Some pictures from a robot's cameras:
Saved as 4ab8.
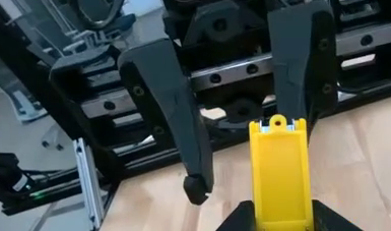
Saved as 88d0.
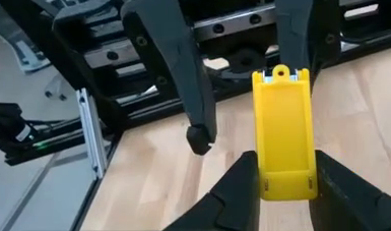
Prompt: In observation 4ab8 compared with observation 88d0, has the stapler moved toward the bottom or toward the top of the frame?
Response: toward the bottom

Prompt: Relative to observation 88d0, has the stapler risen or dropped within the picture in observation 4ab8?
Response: dropped

